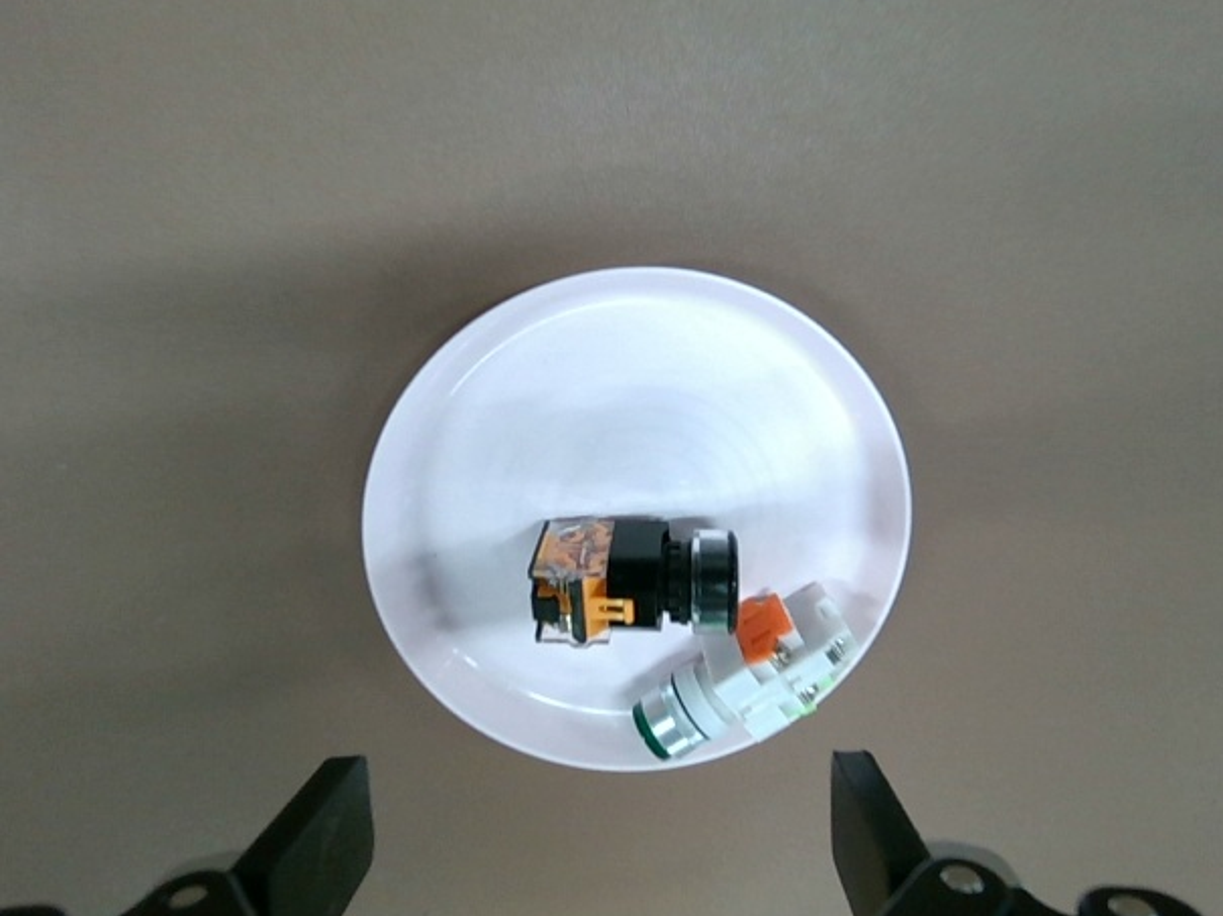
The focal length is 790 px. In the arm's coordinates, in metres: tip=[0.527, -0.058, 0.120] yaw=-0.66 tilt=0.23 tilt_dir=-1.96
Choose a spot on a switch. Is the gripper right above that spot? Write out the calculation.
Switch: at (617, 581)
Where the gripper would land: (595, 580)
Offset right in the picture ≈ 0.006 m
Offset up in the picture ≈ 0.000 m
Picture right, in the arm's axes = (cos(yaw), sin(yaw)) = (cos(-0.66), sin(-0.66)) = (0.790, -0.613)
Picture up, in the arm's axes = (-sin(yaw), cos(yaw)) = (0.613, 0.790)
Move = offset right * picture right + offset up * picture up = 0.006 * (0.790, -0.613) + 0.000 * (0.613, 0.790) = (0.005, -0.004) m
Goal = tip + move = (0.527, -0.058) + (0.005, -0.004) = (0.532, -0.062) m
Length of the move = sqrt(0.005^2 + (-0.004)^2) = 0.006 m
Lined up (within 0.02 m)? 0.006 < 0.02, so yes
